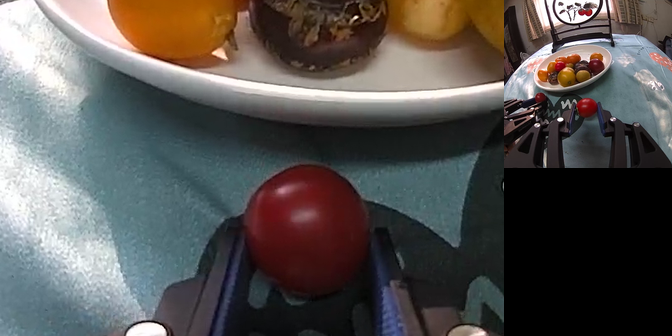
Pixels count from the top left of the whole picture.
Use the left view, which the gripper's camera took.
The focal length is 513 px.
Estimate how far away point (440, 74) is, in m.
0.159
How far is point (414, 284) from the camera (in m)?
0.097
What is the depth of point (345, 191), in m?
0.113
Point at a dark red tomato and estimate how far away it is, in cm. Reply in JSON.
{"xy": [307, 241], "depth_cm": 10.6}
